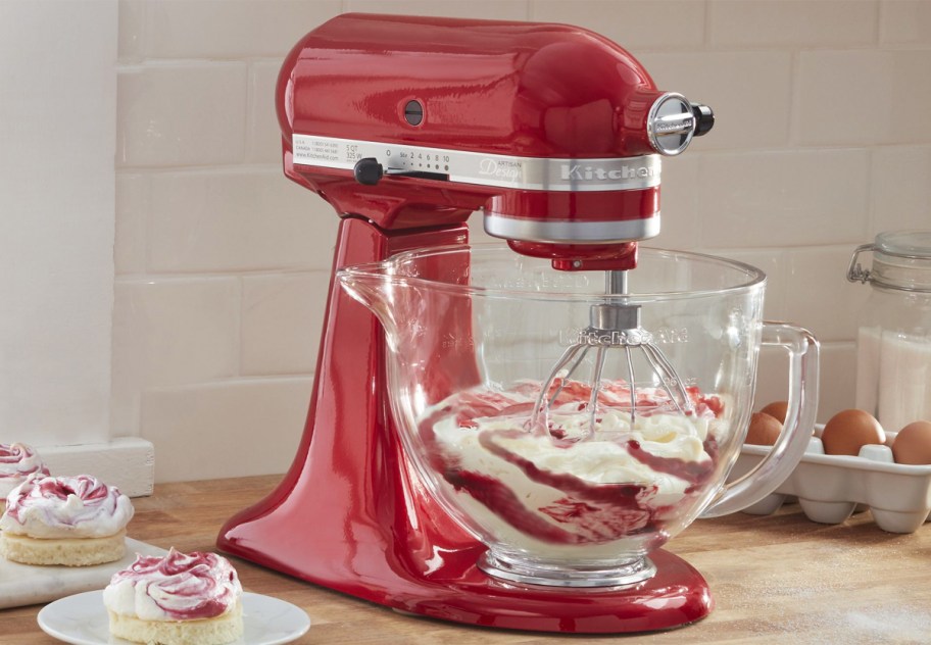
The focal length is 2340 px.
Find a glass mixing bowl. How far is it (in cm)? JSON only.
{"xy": [570, 434], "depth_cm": 133.6}
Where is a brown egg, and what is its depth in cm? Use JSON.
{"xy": [851, 432], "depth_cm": 161.4}
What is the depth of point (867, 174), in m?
1.866
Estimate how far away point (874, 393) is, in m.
1.748
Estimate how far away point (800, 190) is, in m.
1.839
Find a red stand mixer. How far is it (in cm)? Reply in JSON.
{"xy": [418, 193], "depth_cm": 138.5}
